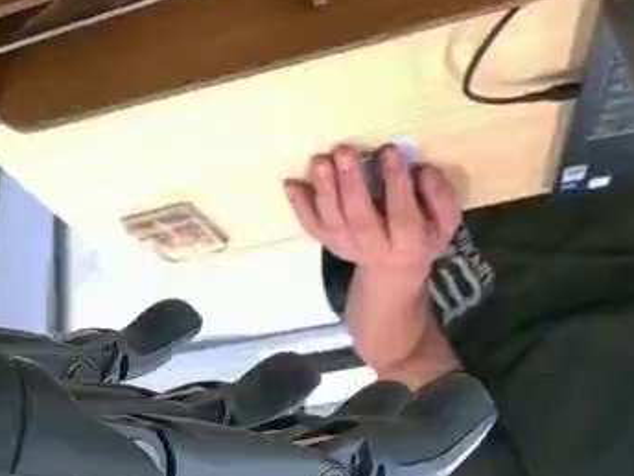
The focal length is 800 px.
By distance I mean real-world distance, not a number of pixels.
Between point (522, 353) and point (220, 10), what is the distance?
2.112ft

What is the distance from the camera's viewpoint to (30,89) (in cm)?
22.2

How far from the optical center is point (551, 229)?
807 mm

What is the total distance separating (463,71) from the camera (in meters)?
0.476

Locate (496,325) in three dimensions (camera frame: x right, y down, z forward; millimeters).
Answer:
(178, 87, 814)

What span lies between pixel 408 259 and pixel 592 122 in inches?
6.20

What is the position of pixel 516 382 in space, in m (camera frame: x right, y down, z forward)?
(0.191, 0.138, 0.785)

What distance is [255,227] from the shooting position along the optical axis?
2.102 ft

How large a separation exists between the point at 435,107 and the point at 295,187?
0.377ft

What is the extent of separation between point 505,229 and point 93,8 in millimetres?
684

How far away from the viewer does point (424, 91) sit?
19.28 inches

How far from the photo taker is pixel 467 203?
667mm

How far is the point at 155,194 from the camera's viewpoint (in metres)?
0.567

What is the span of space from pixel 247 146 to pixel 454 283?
360 millimetres

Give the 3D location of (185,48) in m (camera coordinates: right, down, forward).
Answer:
(-0.036, -0.052, 0.214)

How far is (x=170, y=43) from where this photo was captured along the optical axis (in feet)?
0.709

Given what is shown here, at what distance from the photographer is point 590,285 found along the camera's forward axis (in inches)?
31.46

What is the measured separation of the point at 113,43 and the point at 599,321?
666 millimetres
